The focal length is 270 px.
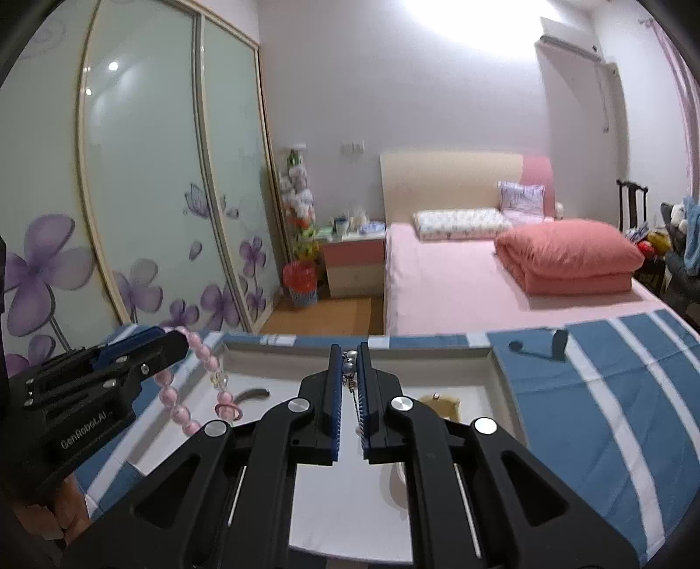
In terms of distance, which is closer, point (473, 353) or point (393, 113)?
point (473, 353)

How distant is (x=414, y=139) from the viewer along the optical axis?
5.974 feet

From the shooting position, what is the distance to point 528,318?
0.813 metres

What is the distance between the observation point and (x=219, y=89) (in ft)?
4.060

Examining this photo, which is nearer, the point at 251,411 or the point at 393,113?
the point at 251,411

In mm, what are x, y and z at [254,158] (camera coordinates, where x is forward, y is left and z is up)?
(1785, 712, 944)

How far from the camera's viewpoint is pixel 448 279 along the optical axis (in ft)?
3.783

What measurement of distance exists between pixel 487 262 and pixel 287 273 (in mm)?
1368

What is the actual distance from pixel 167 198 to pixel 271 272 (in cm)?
112.2

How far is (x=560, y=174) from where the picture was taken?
5.488 feet

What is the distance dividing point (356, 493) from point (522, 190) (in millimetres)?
2189

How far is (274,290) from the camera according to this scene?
2075 millimetres

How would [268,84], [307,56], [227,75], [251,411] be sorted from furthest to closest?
1. [268,84]
2. [307,56]
3. [227,75]
4. [251,411]

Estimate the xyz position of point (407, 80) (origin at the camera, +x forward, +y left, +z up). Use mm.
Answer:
(1625, -444, 1580)

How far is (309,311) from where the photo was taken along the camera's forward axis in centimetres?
193.7

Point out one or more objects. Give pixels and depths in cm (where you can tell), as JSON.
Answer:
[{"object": "thin pearl chain", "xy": [351, 368]}, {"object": "shallow white tray", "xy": [489, 373], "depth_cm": 23.7}]

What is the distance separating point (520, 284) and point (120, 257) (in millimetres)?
1647

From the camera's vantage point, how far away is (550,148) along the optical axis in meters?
1.605
